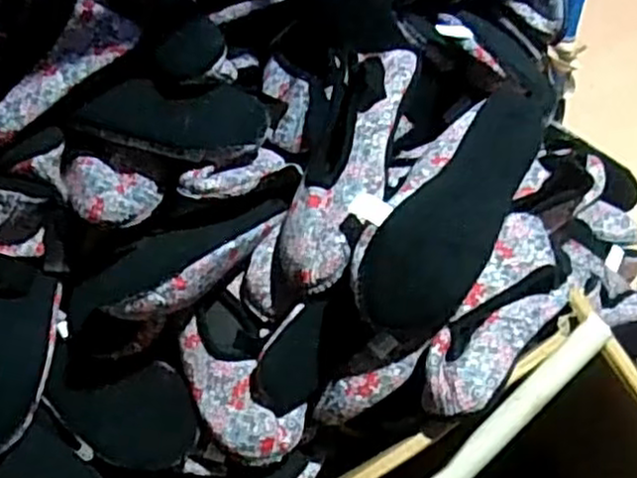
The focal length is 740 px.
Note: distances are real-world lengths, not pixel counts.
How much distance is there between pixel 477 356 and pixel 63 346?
394mm

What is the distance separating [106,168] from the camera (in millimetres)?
718

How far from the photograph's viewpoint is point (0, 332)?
68.7cm

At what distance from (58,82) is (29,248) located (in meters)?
0.166

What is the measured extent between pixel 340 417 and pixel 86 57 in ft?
1.358

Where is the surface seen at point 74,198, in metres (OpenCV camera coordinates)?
(-0.238, -0.039, 0.725)

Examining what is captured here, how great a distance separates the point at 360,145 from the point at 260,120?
96 mm

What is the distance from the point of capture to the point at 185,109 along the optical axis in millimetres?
697

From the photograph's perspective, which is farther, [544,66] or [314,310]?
[544,66]

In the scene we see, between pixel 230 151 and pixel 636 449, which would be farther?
pixel 230 151

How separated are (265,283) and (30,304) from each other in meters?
0.239

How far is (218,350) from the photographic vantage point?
657mm

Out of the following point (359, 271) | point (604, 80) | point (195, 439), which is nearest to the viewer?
point (359, 271)

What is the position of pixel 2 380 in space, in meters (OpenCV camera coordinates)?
(-0.281, 0.126, 0.661)

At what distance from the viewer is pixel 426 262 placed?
608mm

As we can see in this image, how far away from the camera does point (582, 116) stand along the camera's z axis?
1.265m

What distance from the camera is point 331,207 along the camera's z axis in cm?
64.3

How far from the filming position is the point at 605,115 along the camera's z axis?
1.260 meters

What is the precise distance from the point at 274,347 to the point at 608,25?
114.1cm

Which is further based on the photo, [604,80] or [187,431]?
[604,80]

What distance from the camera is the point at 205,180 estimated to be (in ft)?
2.204

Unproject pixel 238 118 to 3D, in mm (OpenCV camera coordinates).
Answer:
(-74, -111, 683)

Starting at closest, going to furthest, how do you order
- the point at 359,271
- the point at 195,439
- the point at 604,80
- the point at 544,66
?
1. the point at 359,271
2. the point at 195,439
3. the point at 544,66
4. the point at 604,80
